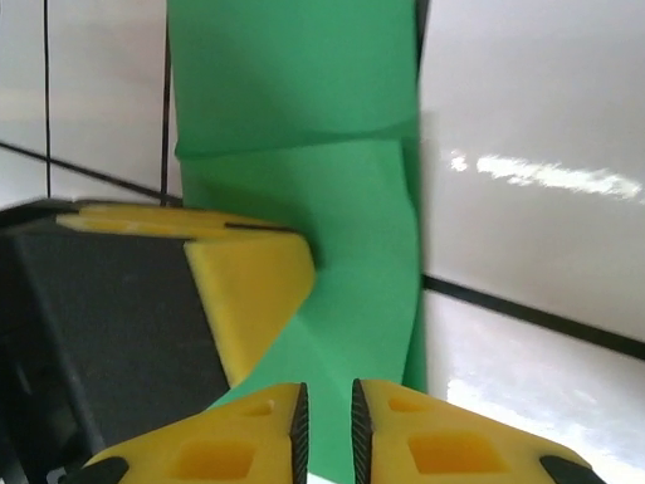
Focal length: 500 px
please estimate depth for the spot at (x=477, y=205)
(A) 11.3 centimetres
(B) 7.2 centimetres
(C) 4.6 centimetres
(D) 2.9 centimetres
A
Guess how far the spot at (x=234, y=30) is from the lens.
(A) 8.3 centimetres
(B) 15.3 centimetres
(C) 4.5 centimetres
B
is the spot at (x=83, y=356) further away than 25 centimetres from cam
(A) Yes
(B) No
B
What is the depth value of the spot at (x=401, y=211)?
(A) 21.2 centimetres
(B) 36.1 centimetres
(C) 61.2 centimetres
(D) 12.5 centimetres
D
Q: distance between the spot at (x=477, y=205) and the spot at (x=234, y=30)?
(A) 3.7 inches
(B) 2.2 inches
A
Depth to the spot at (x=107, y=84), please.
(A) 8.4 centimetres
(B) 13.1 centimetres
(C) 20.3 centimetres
C
